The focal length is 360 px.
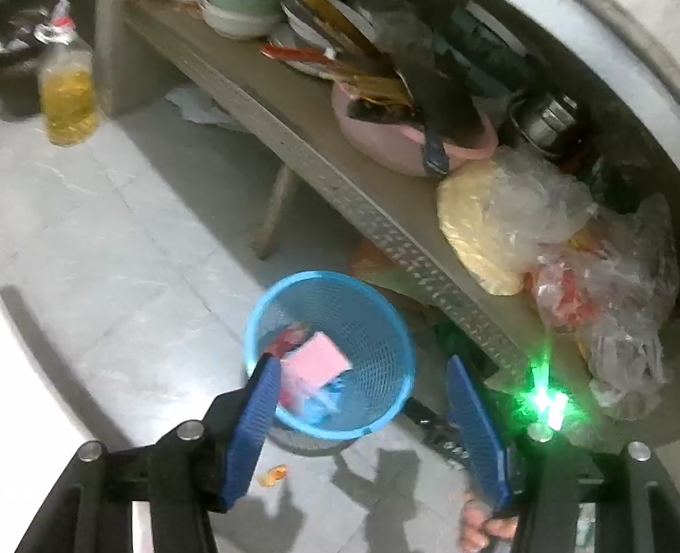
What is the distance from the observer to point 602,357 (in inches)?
16.62

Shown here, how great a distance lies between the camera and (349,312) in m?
0.624

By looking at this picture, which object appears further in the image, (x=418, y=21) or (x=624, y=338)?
(x=418, y=21)

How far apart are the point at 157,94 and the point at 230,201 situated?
1.547ft

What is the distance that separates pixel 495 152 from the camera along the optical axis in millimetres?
457

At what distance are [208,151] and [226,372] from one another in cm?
59.0

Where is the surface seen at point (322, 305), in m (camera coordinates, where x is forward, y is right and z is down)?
(0.626, -0.031, 0.051)

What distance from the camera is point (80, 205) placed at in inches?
26.64

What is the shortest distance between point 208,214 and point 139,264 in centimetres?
20.5

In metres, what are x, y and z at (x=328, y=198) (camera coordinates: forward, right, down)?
(0.501, -0.017, -0.110)

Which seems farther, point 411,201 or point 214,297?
point 214,297

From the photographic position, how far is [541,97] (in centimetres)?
55.3

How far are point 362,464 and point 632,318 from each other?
1.821 ft

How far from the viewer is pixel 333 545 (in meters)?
0.535

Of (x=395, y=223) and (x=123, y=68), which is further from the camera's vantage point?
(x=123, y=68)

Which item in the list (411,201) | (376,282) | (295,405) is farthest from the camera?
(376,282)

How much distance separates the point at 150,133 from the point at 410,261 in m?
0.826

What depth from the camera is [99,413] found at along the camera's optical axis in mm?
508

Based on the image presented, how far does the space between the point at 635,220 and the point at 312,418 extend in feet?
2.051

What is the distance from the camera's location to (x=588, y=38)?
16.6cm

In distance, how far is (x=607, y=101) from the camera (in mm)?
469

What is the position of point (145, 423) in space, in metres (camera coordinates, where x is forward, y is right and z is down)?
(0.536, -0.352, 0.261)

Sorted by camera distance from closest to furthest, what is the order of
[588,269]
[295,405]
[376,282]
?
[588,269] < [295,405] < [376,282]
